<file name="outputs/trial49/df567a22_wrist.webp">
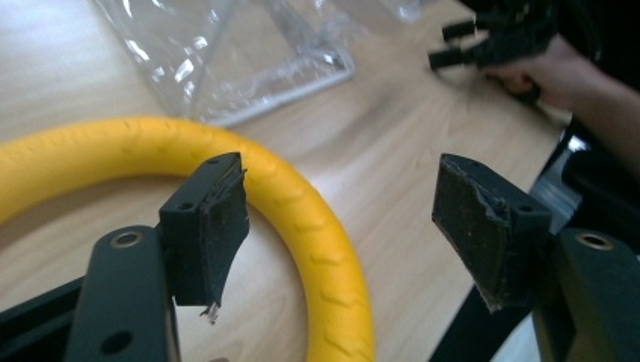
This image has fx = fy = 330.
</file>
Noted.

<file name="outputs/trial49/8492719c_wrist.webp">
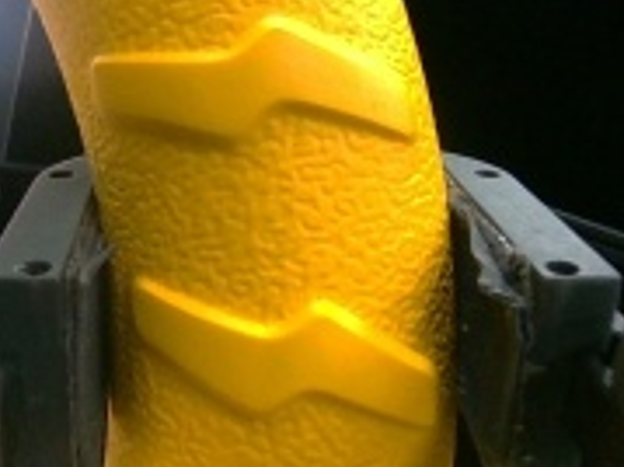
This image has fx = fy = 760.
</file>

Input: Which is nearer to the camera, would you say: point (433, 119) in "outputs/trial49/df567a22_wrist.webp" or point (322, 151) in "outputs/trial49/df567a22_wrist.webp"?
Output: point (322, 151) in "outputs/trial49/df567a22_wrist.webp"
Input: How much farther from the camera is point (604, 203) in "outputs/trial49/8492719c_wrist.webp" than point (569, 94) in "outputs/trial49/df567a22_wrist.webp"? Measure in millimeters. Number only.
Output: 717
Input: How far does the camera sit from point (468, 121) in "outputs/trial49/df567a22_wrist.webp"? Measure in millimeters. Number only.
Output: 390
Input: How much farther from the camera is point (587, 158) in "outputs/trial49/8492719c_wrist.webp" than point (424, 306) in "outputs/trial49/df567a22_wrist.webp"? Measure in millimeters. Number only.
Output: 861
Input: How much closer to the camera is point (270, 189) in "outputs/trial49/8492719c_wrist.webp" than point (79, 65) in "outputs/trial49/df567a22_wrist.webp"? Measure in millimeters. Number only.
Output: 203
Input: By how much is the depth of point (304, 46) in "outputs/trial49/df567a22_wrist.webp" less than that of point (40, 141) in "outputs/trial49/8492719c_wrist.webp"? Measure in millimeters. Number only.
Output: 1164
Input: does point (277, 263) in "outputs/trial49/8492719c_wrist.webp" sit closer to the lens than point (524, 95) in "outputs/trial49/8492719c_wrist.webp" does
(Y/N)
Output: Y
